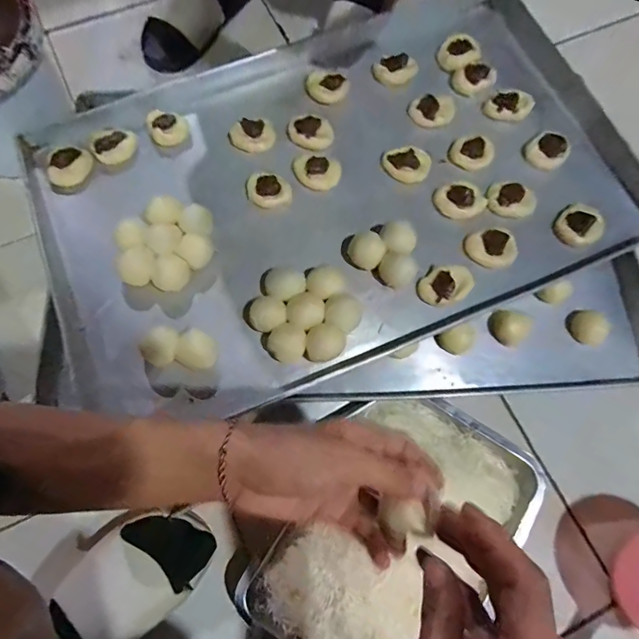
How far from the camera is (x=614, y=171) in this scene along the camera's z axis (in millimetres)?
548

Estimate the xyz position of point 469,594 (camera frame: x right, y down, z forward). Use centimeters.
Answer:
(8.8, 16.2, 22.8)

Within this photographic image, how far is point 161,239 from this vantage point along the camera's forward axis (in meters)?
0.469

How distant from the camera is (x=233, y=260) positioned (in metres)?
0.481

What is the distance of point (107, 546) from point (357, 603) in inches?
11.53

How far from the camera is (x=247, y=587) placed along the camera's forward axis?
436 mm

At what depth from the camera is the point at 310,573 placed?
42.5 cm

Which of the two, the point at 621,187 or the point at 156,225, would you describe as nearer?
the point at 156,225

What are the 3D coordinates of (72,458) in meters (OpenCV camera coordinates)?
(-0.155, 0.088, 0.240)

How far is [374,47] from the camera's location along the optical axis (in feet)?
1.967

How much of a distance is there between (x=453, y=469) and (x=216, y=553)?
12.29 inches

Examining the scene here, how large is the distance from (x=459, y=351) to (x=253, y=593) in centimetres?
37.8

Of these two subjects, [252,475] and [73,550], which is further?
[73,550]

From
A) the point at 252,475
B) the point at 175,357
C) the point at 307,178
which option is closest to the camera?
the point at 252,475

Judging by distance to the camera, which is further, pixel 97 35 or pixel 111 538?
pixel 97 35

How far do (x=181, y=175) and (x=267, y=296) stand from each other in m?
0.219

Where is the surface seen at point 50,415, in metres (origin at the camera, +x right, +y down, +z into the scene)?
(-0.168, 0.061, 0.241)

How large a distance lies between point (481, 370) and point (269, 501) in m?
0.329

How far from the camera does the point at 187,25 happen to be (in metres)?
0.745

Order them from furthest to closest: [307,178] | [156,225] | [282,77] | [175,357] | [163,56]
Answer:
[163,56] → [282,77] → [307,178] → [156,225] → [175,357]

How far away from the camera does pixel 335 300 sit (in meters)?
0.454

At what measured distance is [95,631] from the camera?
0.393 m

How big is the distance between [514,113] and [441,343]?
1.097ft
